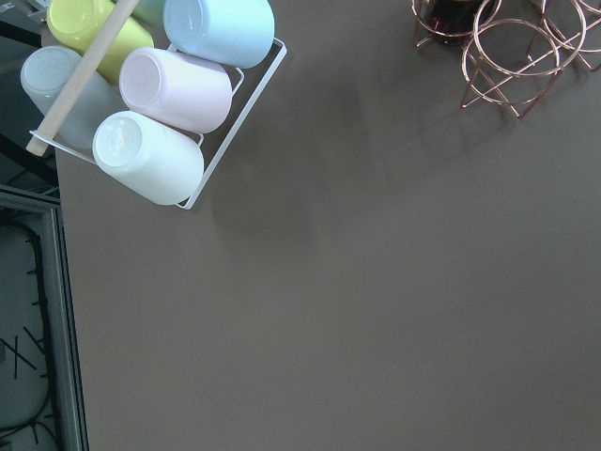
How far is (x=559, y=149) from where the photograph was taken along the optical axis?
0.454m

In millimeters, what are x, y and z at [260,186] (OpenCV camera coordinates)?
(-47, -48, 509)

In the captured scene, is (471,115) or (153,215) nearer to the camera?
(471,115)

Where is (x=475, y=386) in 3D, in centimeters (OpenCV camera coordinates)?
(17.7, 16.1, 44.3)

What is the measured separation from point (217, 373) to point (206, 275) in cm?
11.1

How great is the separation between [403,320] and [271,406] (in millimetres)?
171

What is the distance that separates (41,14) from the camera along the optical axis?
55.9cm

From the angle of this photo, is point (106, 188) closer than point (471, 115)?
No

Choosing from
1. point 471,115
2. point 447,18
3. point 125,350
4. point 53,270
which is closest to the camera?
point 447,18

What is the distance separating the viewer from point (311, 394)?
0.472 meters

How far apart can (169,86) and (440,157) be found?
28.7cm

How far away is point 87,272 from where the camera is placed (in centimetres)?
53.5

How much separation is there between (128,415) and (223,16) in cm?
44.2

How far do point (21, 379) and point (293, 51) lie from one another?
4.517ft

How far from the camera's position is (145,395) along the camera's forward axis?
0.506 metres

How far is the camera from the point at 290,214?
1.636 ft

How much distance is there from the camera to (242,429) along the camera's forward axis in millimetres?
482

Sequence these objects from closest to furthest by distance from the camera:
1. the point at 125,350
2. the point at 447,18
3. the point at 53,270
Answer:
the point at 447,18
the point at 125,350
the point at 53,270

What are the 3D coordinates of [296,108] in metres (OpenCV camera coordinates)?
(-0.006, -0.140, 0.511)

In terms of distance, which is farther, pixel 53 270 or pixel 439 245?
pixel 53 270

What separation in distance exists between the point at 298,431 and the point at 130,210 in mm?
323

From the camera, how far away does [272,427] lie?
476mm

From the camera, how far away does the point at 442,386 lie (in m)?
0.449
